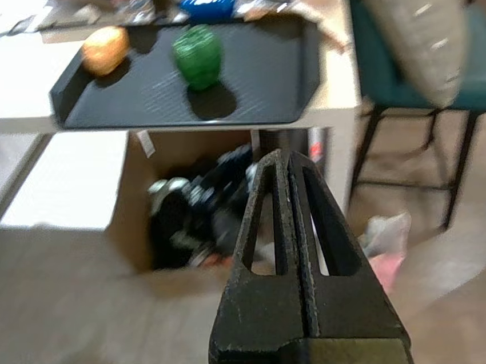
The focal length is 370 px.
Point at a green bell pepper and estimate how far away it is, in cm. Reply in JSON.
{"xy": [198, 55], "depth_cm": 52.6}
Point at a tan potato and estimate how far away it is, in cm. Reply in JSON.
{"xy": [104, 49], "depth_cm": 61.7}
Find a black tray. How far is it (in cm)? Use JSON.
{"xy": [254, 94], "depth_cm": 55.5}
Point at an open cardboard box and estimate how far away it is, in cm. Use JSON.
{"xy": [184, 208], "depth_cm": 123.8}
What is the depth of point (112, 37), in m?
0.626
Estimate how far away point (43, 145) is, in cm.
174.9
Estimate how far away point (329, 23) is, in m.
0.665
